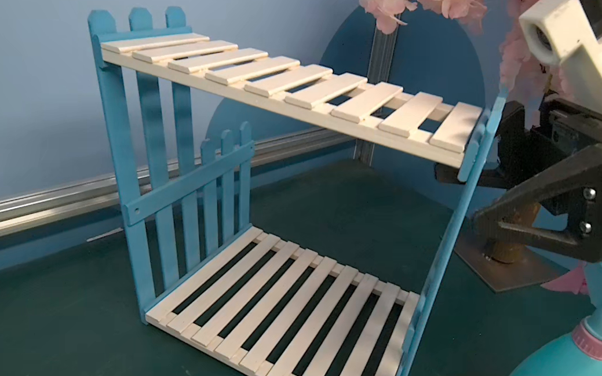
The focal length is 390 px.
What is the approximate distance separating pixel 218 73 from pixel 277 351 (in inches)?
10.16

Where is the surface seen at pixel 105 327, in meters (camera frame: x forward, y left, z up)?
(0.404, 0.198, -0.135)

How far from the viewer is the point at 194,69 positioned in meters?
0.28

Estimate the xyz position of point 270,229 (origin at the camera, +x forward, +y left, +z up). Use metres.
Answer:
(0.572, 0.042, -0.060)

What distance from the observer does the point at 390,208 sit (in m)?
0.66

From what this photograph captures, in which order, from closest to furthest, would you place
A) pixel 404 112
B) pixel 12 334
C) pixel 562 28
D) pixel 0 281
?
1. pixel 562 28
2. pixel 404 112
3. pixel 12 334
4. pixel 0 281

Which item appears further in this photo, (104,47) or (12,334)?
(12,334)

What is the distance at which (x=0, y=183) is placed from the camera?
474 mm

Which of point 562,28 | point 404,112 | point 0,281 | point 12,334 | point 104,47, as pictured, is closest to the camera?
point 562,28

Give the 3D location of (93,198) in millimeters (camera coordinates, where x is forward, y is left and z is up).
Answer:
(519, 262, -15)

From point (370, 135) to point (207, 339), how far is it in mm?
263

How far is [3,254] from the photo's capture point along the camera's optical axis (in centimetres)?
46.3

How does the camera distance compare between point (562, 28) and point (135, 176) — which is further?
point (135, 176)

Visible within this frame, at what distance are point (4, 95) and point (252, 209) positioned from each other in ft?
1.04

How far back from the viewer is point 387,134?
0.24m

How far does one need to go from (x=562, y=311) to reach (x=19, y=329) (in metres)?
0.64

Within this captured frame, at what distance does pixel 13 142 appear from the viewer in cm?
47.7

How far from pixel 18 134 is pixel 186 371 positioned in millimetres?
323

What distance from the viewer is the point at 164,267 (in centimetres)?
42.0

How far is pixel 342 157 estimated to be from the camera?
806 millimetres

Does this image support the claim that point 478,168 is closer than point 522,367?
Yes

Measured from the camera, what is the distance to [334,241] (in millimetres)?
568
